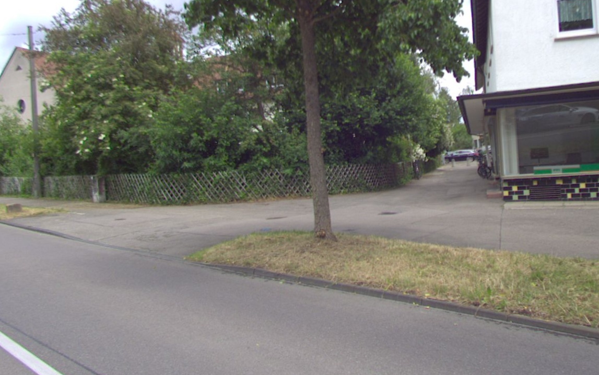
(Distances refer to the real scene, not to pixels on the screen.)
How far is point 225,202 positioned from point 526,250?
1382cm

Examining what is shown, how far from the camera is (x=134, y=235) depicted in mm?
13122

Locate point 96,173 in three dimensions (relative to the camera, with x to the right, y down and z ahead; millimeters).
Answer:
(-9584, -660, 26208)

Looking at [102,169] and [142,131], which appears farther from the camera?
[102,169]

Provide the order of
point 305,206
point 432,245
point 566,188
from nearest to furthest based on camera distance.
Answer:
point 432,245, point 566,188, point 305,206

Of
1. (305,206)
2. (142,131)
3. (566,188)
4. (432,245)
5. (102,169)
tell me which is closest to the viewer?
(432,245)

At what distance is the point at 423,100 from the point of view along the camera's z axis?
22.5 m

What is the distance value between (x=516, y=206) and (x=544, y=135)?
7.00 meters

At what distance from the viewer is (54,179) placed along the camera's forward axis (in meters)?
28.6

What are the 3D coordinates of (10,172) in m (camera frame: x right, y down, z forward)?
(-17.80, -0.93, 34.69)

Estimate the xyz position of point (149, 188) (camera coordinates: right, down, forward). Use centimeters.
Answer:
(-571, 1, 2100)

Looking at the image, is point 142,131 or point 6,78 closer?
point 142,131

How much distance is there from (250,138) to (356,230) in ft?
32.5

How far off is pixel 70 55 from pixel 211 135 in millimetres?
7867

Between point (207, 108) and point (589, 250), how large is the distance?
52.8 ft

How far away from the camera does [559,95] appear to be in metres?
12.7

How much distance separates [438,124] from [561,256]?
3034 cm

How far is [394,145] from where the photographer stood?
2452cm

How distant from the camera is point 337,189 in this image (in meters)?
20.9

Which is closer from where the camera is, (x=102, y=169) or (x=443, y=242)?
(x=443, y=242)

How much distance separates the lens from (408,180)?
2876 cm

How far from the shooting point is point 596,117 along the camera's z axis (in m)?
18.0

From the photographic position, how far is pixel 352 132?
2075cm
